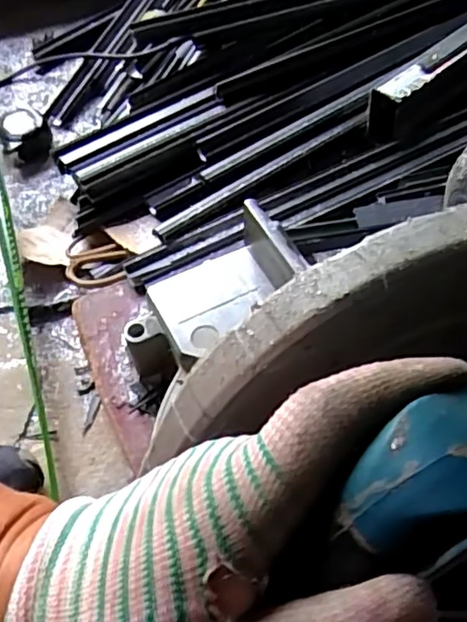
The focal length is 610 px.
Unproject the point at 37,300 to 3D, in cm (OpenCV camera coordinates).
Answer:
(-22.1, -1.1, 71.0)

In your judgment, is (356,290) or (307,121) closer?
(356,290)

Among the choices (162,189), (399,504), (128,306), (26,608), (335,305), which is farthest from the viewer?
(162,189)

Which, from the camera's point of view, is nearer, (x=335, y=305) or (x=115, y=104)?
(x=335, y=305)

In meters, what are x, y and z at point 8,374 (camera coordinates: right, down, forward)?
(-0.238, 0.068, 0.667)

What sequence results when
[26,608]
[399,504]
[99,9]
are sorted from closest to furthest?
[399,504] < [26,608] < [99,9]

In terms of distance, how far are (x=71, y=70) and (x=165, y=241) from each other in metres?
0.413

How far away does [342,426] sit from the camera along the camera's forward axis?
0.541 feet

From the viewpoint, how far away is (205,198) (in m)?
0.708

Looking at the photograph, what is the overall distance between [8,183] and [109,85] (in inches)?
8.07

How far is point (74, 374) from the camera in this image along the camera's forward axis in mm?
659

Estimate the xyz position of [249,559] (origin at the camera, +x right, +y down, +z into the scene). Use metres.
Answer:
(0.004, 0.065, 0.158)

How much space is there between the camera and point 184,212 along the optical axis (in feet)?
2.294

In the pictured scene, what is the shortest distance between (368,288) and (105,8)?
0.908m

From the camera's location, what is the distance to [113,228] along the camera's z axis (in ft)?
2.408

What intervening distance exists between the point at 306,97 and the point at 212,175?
17.9 centimetres

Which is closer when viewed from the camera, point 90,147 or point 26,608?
point 26,608

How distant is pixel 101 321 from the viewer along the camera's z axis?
665 millimetres

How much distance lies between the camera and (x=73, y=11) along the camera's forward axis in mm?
992

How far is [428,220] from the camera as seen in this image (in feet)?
0.837

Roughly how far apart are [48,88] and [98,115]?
0.120 m

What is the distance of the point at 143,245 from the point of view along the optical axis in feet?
2.305

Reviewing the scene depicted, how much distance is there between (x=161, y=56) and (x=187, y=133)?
0.158 meters
